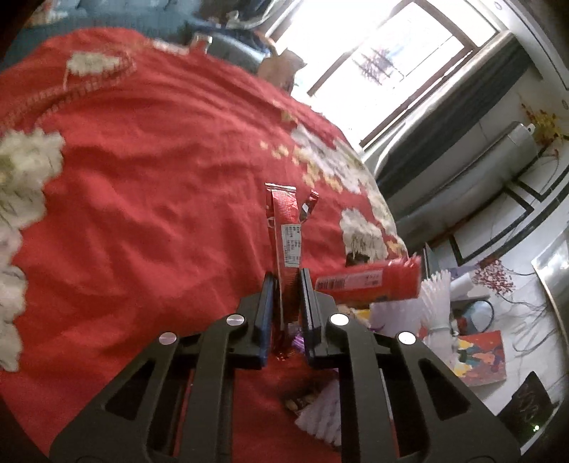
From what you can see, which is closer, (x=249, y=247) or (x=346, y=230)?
(x=249, y=247)

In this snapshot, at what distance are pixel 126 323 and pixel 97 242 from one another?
5.4 cm

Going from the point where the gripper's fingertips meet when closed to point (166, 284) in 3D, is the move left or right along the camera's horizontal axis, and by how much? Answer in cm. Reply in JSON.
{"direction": "left", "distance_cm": 7.0}

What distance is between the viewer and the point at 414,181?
1787 millimetres

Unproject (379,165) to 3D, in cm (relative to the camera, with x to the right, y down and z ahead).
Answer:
(85.8, -55.4, 178.3)

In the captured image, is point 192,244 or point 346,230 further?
point 346,230

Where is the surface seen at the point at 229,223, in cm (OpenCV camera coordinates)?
(-4.4, -0.2, 17.3)

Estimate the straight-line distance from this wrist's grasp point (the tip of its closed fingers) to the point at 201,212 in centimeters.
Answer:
8.6

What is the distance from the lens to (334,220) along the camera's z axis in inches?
11.03

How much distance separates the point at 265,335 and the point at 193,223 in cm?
10.7

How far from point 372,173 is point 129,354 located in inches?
82.37

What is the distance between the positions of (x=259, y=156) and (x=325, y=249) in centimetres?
13.1

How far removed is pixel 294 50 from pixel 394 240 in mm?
2519

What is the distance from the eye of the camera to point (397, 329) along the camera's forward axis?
0.128 m

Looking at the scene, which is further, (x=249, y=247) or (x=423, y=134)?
(x=423, y=134)

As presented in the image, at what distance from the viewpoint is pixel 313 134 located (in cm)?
44.0

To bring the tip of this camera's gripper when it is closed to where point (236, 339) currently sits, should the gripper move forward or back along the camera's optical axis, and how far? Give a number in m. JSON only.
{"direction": "back", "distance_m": 0.059}

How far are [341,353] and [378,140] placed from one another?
87.35 inches

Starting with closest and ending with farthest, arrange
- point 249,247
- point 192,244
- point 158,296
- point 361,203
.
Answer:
point 158,296 < point 192,244 < point 249,247 < point 361,203

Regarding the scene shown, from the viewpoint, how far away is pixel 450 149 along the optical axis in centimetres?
148.1

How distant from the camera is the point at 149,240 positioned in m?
0.124

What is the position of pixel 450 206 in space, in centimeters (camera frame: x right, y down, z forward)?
(137.4, -17.3, 143.4)

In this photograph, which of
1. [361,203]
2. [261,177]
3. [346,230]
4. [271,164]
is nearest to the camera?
[261,177]

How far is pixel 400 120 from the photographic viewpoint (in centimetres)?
172.3

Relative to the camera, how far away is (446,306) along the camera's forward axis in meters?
0.165

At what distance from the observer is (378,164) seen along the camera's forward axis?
179.6 centimetres

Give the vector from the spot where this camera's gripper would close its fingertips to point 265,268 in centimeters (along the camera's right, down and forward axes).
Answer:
(-1.4, -0.2, 4.2)
